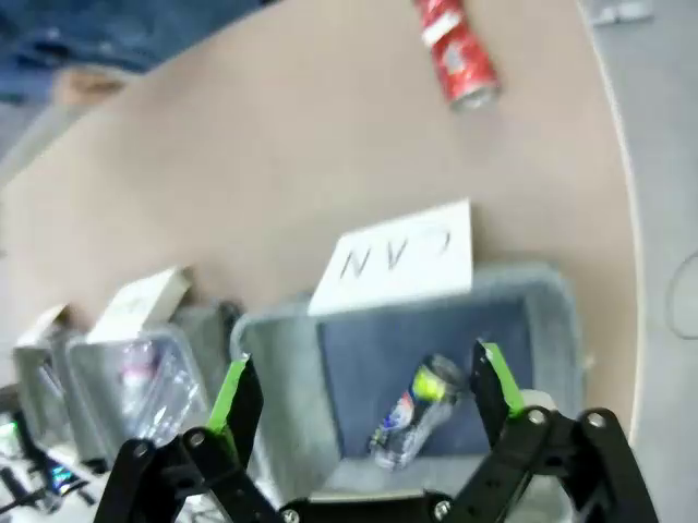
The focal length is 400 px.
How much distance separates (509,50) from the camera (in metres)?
0.320

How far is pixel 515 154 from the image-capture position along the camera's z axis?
12.94 inches

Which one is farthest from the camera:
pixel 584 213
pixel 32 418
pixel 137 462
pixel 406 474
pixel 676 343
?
pixel 676 343

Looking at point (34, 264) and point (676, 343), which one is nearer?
point (34, 264)

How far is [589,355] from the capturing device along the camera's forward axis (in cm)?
31.4

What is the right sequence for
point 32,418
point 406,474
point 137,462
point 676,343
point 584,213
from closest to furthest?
point 137,462
point 584,213
point 406,474
point 32,418
point 676,343

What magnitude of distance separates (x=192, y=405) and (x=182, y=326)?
0.455 feet

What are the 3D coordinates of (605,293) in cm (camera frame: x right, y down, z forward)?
(22.5, 2.2, 30.5)

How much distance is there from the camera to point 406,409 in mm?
366

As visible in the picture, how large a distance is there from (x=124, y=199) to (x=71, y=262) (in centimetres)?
20.2

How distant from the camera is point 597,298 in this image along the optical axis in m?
0.309

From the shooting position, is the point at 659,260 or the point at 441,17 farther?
the point at 659,260

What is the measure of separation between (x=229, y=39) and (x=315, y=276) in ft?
1.080

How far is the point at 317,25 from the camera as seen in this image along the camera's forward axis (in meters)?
0.391

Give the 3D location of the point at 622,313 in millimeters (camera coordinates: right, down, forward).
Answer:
(243, 40, 301)

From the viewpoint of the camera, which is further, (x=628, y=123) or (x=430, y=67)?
(x=628, y=123)

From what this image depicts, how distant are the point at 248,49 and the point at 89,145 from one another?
35.6 cm

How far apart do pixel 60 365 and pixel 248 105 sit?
48.7 centimetres

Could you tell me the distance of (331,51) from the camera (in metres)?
0.388

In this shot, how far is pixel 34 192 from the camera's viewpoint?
2.132ft

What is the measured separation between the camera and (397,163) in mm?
370

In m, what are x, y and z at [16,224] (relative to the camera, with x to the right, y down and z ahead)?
(-0.803, -0.106, 0.694)

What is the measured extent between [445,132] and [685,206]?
1.036 m
